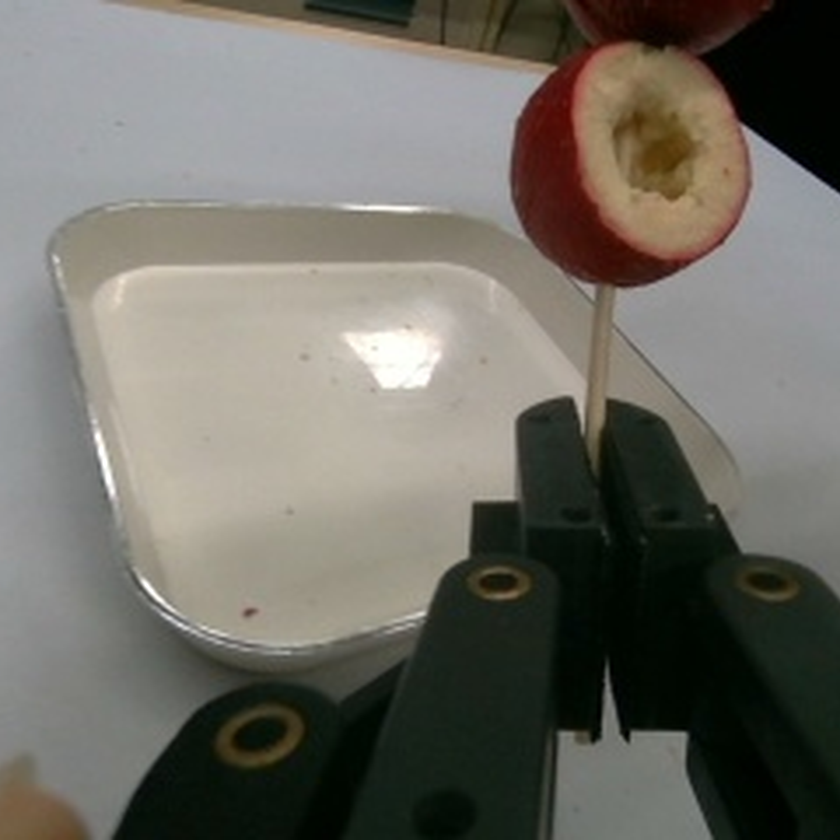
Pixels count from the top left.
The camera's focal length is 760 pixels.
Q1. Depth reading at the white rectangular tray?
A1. I'd estimate 19.1 centimeters.

